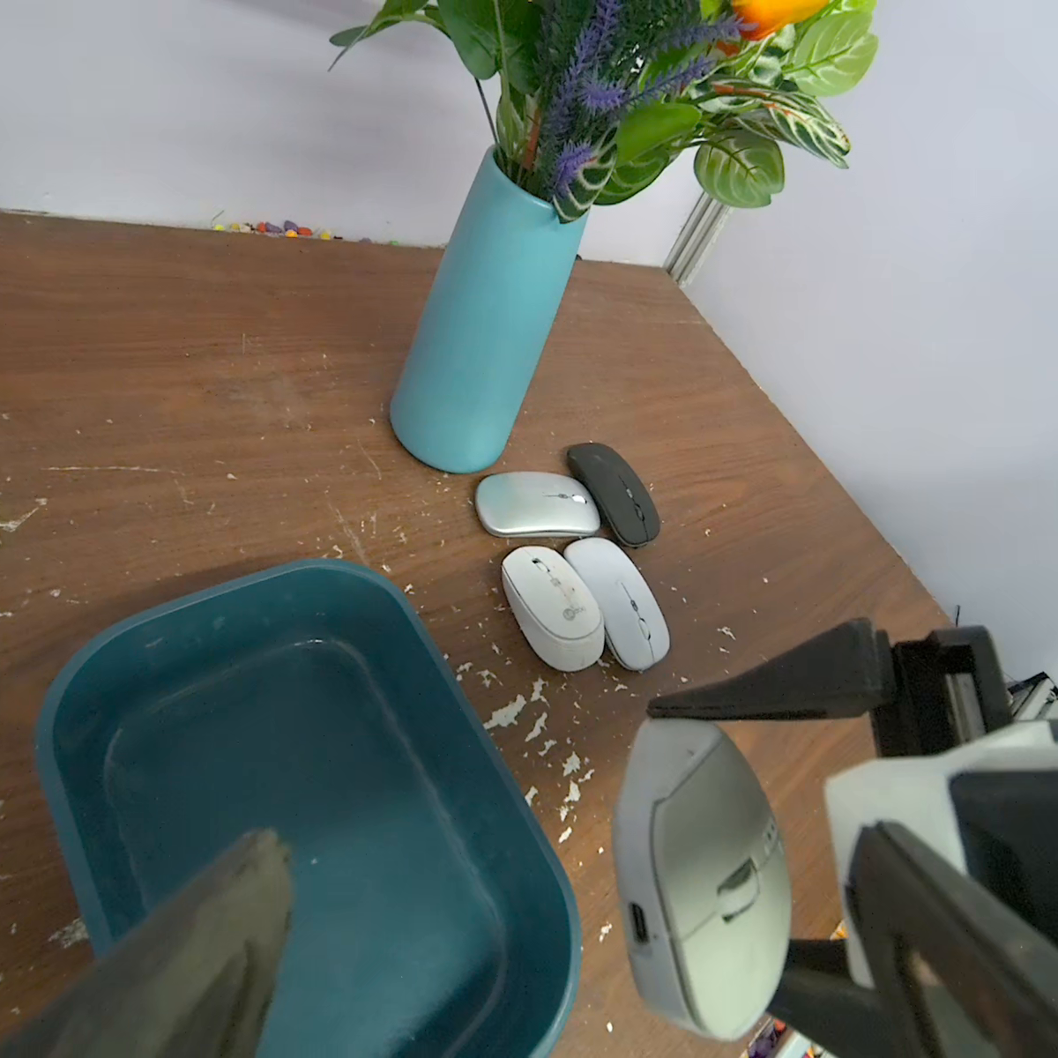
Please tell me the depth of the vase @ [509, 258] as seen from the camera. Roughly is fine. Say it as you would aloud. Thirty-six centimetres
Okay, and how long is the vase @ [509, 258]? Roughly is fine. Say it as you would aloud. Twenty centimetres
How far does the black mouse @ [602, 472] lie from the point of view of this shot? Roughly is fine. Say it as you would aloud. Fifty-three centimetres
I'd like to know the width of the vase @ [509, 258]. Roughly is fine. Say it as you would aloud. Eight centimetres
